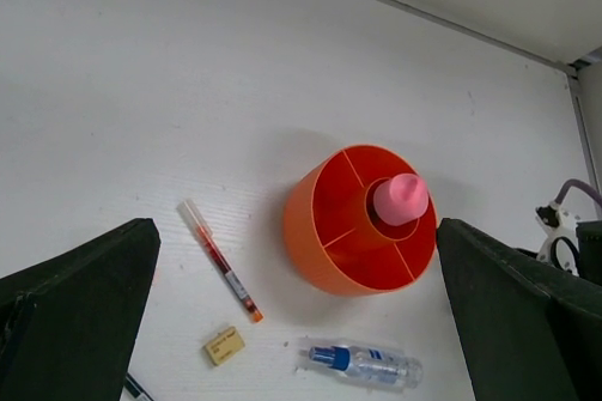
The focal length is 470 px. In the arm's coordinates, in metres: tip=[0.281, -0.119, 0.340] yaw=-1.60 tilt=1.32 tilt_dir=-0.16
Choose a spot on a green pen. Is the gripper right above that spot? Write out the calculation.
Green pen: pixel (140, 396)
Going straight down, the gripper lands at: (147, 322)
Gap right in the image: about 0.002 m
Gap up in the image: about -0.061 m
Image right, in the arm's axes = (cos(yaw), sin(yaw)) = (cos(-1.60), sin(-1.60)) = (-0.029, -1.000)
Image up, in the arm's axes = (-sin(yaw), cos(yaw)) = (1.000, -0.029)
Move = gap right * image right + gap up * image up = 0.002 * (-0.029, -1.000) + (-0.061) * (1.000, -0.029) = (-0.061, 0.000) m
New position = tip + move = (0.281, -0.119) + (-0.061, 0.000) = (0.220, -0.119) m
Length of the move = sqrt((-0.061)^2 + 0.000^2) = 0.061 m
Lined up (within 0.02 m)? 0.061 >= 0.02, so no
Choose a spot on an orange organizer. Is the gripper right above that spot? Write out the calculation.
Orange organizer: pixel (379, 266)
Going straight down, the gripper lands at: (147, 322)
Gap right in the image: about 0.213 m
Gap up in the image: about 0.059 m
Image right, in the arm's axes = (cos(yaw), sin(yaw)) = (cos(-1.60), sin(-1.60)) = (-0.029, -1.000)
Image up, in the arm's axes = (-sin(yaw), cos(yaw)) = (1.000, -0.029)
Move = gap right * image right + gap up * image up = 0.213 * (-0.029, -1.000) + 0.059 * (1.000, -0.029) = (0.053, -0.215) m
New position = tip + move = (0.281, -0.119) + (0.053, -0.215) = (0.334, -0.334) m
Length of the move = sqrt(0.053^2 + (-0.215)^2) = 0.221 m
Lined up (within 0.02 m)? 0.221 >= 0.02, so no
